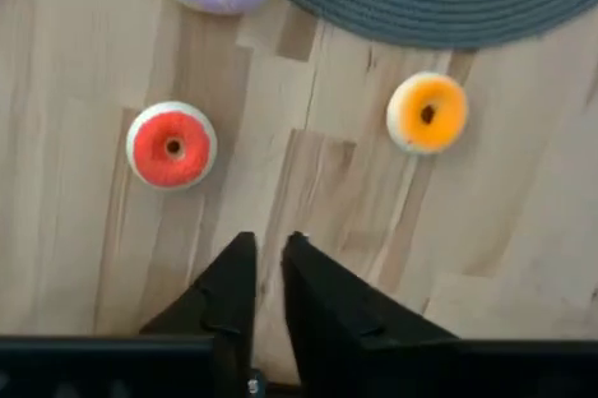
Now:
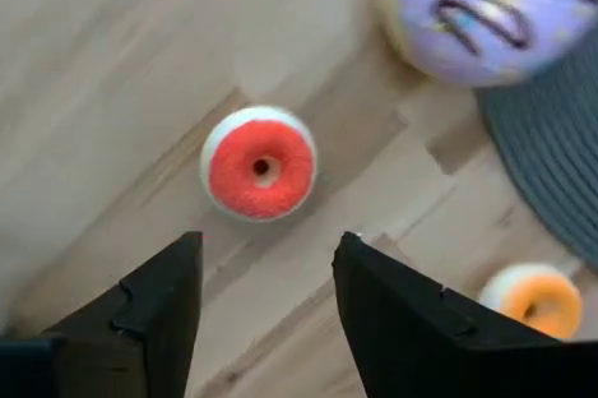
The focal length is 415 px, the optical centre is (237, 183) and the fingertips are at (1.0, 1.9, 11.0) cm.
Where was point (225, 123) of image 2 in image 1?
[129, 136]
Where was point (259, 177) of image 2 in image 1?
[177, 153]
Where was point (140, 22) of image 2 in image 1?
[38, 108]
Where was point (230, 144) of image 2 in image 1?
[140, 147]
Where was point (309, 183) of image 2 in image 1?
[207, 137]
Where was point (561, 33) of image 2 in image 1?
out of view
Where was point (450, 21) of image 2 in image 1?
out of view
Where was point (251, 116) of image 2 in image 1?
[141, 121]
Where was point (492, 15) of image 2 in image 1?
out of view
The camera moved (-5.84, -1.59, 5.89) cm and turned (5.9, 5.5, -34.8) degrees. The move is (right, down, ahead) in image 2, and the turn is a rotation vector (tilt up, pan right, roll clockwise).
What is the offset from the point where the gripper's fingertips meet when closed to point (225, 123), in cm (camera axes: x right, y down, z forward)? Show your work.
Match in image 1: (129, 136)
Lens distortion: small
Corrected for the turn = (129, 136) rotated by (-5.9, -5.5, 34.8) degrees = (124, 110)
Parallax in x = 124 - 225 = -101 px
Pixels from centre = 124 - 237 = -113 px
Depth = (focal length · move right - pixels from centre · move ahead) / parallax = (415 · (-5.84) - (-113) · 5.89) / (-101) = (-2423.6 - (-665.57)) / (-101) = -1758.03 / (-101) = 17.4 cm
Right of the camera = (x - centre x) · depth / focal length = (225 - 237) · 17.4 / 415 = -0.5 cm
Down from the camera = (y - centre y) · depth / focal length = (123 - 183) · 17.4 / 415 = -2.5 cm
From the fingertips = (right, down, depth) - fingertips = (-0.5, -2.5, 17.4) - (1.0, 1.9, 11.0) = (-1.5, -4.4, 6.4) cm
Is that point where the fingertips would close? no
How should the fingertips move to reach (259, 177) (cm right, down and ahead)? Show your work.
Match in image 1: (177, 153)
Lens distortion: small
Corrected for the turn = (177, 153) rotated by (-5.9, -5.5, 34.8) degrees = (154, 152)
Parallax in x = 154 - 259 = -105 px
Pixels from centre = 154 - 237 = -83 px
Depth = (focal length · move right - pixels from centre · move ahead) / parallax = (415 · (-5.84) - (-83) · 5.89) / (-105) = (-2423.6 - (-488.87)) / (-105) = -1934.73 / (-105) = 18.4 cm
Right of the camera = (x - centre x) · depth / focal length = (259 - 237) · 18.4 / 415 = 1.0 cm
Down from the camera = (y - centre y) · depth / focal length = (177 - 183) · 18.4 / 415 = -0.3 cm
From the fingertips = (right, down, depth) - fingertips = (1.0, -0.3, 18.4) - (1.0, 1.9, 11.0) = (0.0, -2.2, 7.4) cm
Is that point where the fingertips would close? no
